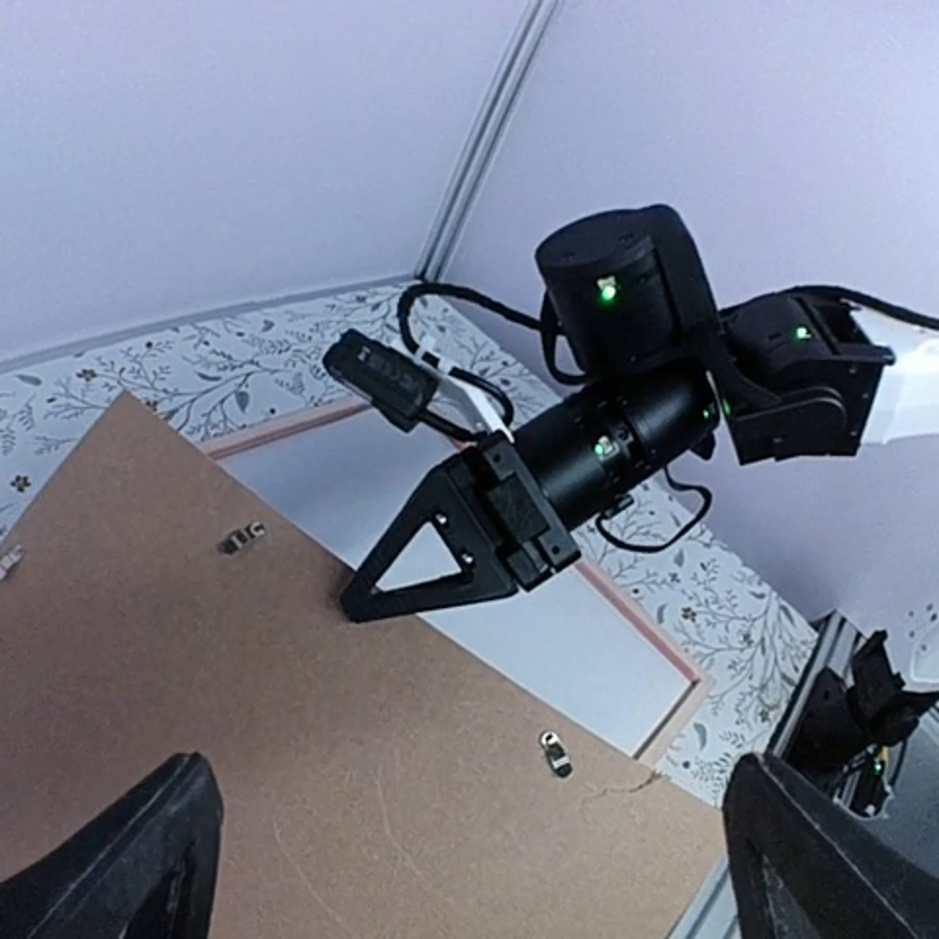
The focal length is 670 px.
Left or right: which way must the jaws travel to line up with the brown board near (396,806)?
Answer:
Left.
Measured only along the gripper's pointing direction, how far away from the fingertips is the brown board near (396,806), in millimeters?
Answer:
118 mm.
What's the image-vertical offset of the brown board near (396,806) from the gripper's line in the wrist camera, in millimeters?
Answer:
174 mm down.
